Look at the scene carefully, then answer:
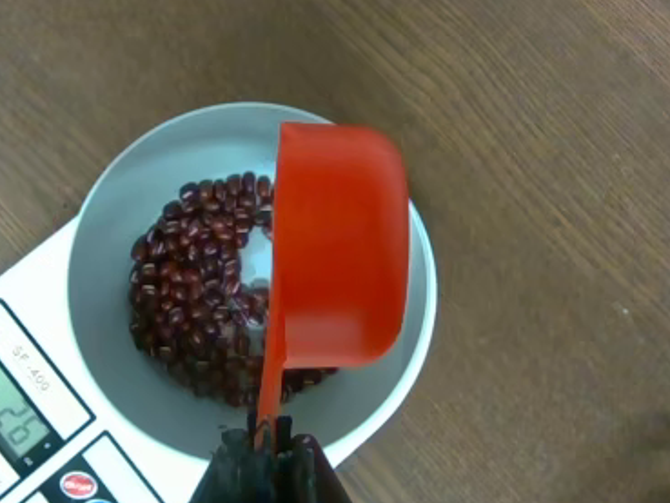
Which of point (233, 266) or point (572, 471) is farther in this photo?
point (572, 471)

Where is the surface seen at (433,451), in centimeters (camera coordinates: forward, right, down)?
(27.9, 4.4, 9.2)

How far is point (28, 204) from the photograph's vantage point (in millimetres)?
268

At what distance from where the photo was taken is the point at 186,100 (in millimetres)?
286

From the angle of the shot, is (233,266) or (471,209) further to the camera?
(471,209)

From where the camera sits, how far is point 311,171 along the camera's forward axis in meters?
0.115

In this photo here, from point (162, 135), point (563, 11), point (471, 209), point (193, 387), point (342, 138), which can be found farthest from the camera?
point (563, 11)

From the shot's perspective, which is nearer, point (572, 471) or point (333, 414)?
point (333, 414)

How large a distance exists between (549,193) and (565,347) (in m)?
0.076

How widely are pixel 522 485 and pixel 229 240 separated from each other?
17.8 centimetres

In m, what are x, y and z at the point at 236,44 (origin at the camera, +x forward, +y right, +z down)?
(0.294, -0.050, -0.105)

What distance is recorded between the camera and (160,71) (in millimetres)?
286

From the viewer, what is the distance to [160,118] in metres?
0.283

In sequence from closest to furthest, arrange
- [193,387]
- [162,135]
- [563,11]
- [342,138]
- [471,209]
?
[342,138]
[162,135]
[193,387]
[471,209]
[563,11]

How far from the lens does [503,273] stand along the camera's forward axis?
0.970 feet

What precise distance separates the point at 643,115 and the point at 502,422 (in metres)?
0.174

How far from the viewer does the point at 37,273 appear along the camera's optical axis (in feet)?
0.796

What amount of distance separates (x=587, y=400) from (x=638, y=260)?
7.4cm

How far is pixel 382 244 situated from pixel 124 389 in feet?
0.388

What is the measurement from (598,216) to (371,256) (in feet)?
0.758

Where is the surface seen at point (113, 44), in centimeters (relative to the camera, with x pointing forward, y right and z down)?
(28.5, -11.1, -10.4)

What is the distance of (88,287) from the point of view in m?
0.191

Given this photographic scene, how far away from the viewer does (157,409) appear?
195 millimetres
